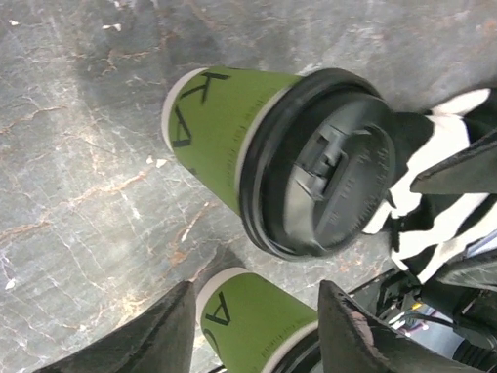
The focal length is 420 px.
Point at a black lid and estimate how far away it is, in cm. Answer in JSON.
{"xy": [318, 168], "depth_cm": 17.1}
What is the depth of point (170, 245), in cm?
29.5
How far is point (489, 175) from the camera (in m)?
0.24
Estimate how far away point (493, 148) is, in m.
0.23
